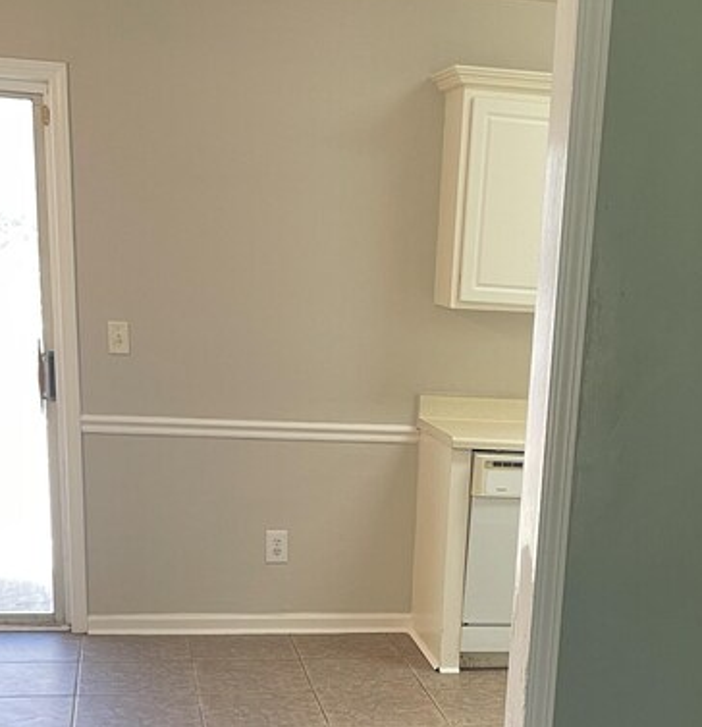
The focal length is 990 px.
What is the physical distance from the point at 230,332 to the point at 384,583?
3.86ft

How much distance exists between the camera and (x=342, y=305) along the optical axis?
151 inches

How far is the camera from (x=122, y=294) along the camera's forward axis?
3.70m

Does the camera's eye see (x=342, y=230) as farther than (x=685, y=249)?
Yes

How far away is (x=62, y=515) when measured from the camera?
3794 millimetres

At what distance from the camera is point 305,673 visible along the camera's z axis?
3504mm

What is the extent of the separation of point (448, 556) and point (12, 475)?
1674mm

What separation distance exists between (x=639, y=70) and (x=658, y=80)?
4 centimetres

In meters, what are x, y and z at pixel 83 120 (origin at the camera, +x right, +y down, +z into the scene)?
(-0.93, -0.84, 3.63)

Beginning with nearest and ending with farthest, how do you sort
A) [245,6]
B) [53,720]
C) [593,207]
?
[593,207], [53,720], [245,6]

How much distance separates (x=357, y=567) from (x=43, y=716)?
1.34m

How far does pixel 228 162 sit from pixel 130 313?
652mm

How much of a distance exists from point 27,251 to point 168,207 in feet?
1.76

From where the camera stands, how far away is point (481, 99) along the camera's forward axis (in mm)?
3643

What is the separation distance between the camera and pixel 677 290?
178 centimetres

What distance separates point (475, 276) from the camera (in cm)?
371

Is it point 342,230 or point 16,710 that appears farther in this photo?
point 342,230

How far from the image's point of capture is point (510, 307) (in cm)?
377

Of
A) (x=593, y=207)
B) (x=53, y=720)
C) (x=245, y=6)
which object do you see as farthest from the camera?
(x=245, y=6)

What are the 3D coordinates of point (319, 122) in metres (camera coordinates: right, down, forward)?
(-0.11, -0.87, 3.75)

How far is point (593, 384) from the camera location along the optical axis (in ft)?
5.80

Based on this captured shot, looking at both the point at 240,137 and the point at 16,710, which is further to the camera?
the point at 240,137

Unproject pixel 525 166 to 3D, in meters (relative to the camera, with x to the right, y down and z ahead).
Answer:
(0.64, -0.71, 3.67)
